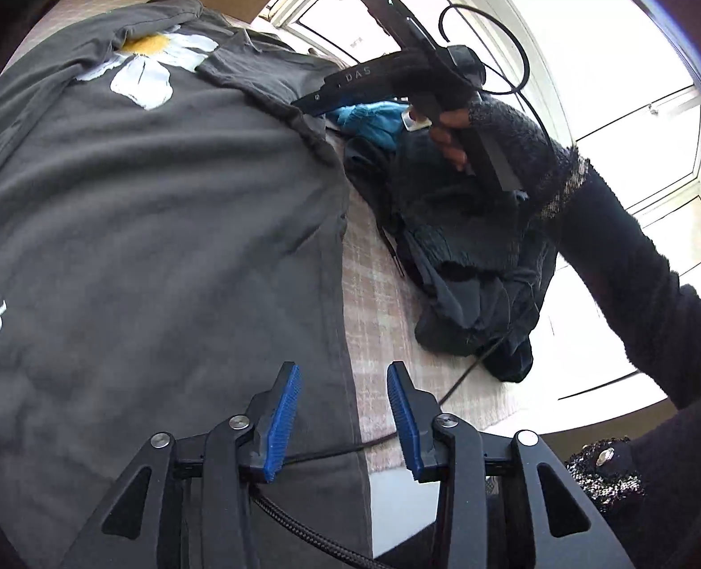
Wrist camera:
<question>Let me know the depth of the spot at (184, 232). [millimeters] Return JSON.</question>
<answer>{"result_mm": 115}</answer>
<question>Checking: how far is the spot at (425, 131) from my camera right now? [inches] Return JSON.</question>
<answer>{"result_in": 10}</answer>
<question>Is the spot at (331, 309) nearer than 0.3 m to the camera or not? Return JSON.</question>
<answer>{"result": true}</answer>
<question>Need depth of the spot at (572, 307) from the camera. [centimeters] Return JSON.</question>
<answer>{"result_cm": 108}</answer>
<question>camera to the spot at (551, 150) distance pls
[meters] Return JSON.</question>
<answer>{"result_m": 0.14}</answer>
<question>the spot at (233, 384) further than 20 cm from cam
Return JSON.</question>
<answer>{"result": false}</answer>
